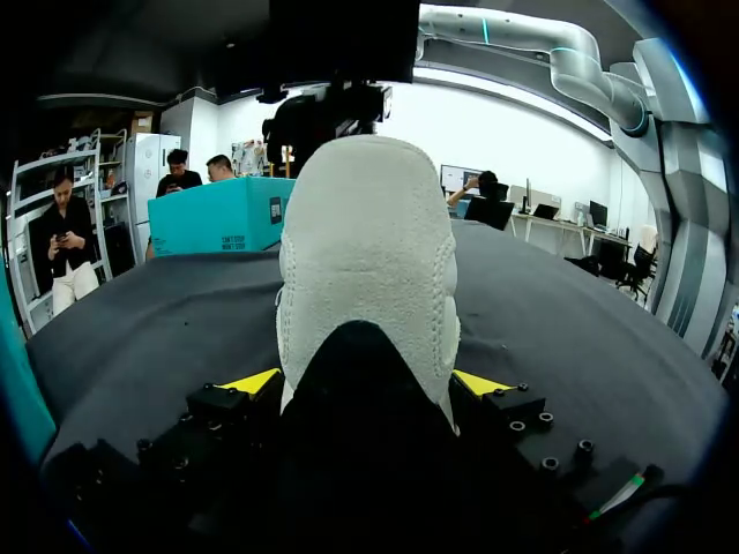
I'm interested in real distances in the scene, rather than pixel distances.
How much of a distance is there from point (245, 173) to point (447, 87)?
3.147 m

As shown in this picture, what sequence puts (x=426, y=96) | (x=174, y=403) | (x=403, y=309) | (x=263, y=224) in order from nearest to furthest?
(x=403, y=309) < (x=174, y=403) < (x=263, y=224) < (x=426, y=96)

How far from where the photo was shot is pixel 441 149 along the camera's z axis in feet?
9.029

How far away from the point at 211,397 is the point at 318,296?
0.163ft

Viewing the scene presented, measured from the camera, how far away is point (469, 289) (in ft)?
0.880

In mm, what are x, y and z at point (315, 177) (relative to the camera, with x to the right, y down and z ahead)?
(-16, -33, 70)

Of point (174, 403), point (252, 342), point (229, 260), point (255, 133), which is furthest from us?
point (255, 133)

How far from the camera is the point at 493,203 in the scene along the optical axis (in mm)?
1804

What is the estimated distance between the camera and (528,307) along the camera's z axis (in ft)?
0.727

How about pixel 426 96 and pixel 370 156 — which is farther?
pixel 426 96

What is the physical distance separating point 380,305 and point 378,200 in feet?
0.099

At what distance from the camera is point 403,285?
0.068 meters

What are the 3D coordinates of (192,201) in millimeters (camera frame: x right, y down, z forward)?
(-332, -155, 356)

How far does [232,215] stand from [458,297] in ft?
1.234

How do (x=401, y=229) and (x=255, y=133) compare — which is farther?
(x=255, y=133)

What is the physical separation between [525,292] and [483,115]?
11.555 ft

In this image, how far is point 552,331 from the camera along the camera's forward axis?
6.91 inches

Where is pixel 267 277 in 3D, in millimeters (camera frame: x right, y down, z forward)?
(-128, -7, 294)

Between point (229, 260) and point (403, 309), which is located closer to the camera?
point (403, 309)

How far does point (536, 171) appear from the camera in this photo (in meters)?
2.693

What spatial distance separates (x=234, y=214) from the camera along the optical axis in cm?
36.5

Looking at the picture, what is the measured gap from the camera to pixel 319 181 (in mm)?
70

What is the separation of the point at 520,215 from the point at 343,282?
10.623ft
